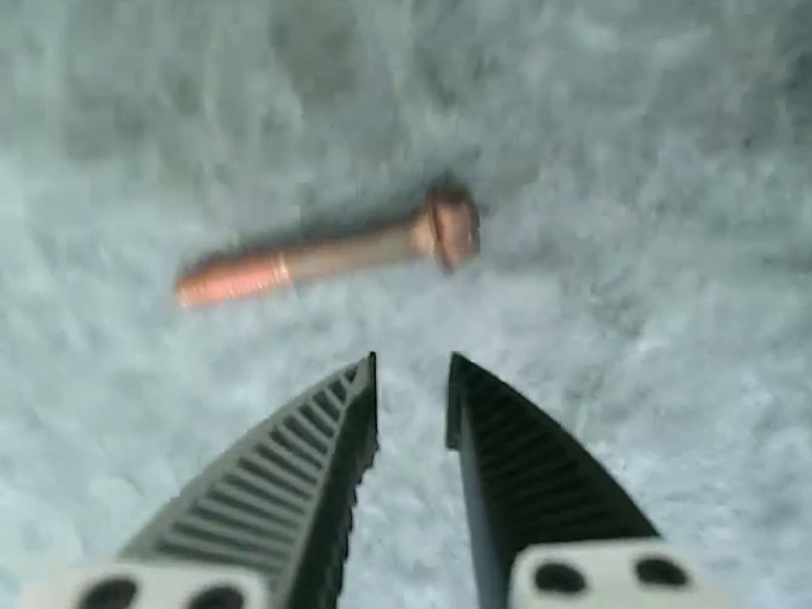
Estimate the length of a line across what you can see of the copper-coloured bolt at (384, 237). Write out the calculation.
Actual span ≈ 6.0 cm
Edge pixels: (232, 258), (476, 226)
Span in pixels = √((476 - 232)² + (258 - 226)²) = 246 px
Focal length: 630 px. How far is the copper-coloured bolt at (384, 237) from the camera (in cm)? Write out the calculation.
Distance from the camera = focal length · actual span / span in pixels = 630 · 6.0 / 246 = 15.4 cm
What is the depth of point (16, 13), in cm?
13.3
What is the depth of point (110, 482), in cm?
18.1
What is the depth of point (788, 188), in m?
0.147
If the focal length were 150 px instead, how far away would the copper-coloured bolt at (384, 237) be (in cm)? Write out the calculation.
Distance from the camera = focal length · actual span / span in pixels = 150 · 6.0 / 246 = 3.7 cm
